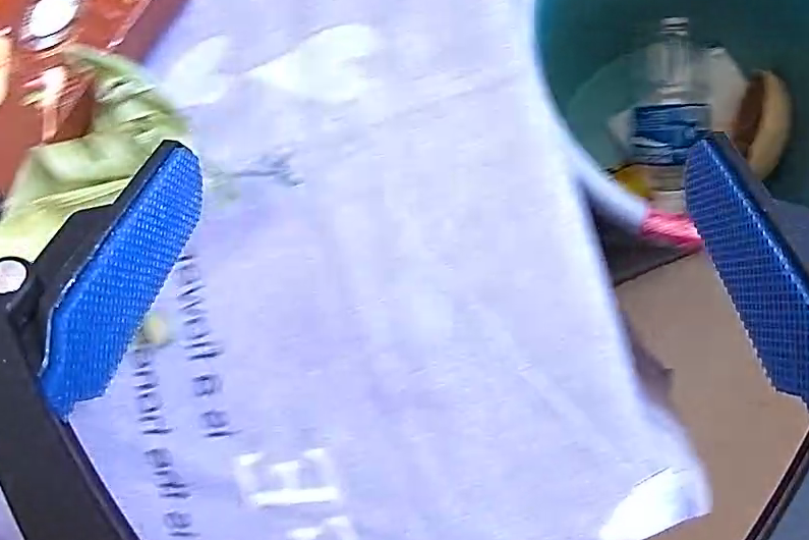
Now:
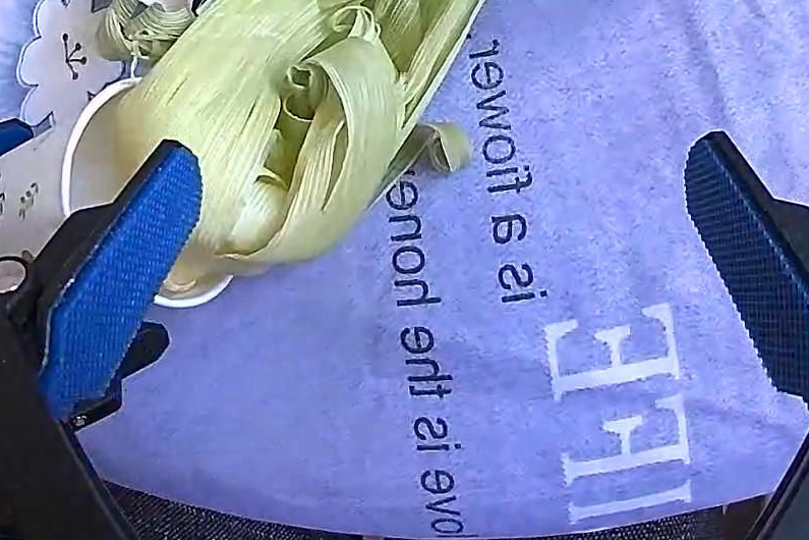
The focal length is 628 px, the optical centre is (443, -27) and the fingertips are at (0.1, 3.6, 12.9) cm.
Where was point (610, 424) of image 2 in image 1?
[294, 532]
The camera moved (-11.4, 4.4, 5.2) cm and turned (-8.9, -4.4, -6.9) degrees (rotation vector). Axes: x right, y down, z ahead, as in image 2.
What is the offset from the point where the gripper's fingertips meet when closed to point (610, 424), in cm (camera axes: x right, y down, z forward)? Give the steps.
In image 1: (294, 532)
Lens distortion: too large to triangulate
Depth ≈ 14.4 cm
Right of the camera ≈ 4.9 cm
Down from the camera ≈ 13.2 cm
Offset = (right, down, depth) - fingertips = (4.9, 13.2, 14.4) - (0.1, 3.6, 12.9) = (4.8, 9.6, 1.5) cm
Between the fingers? no
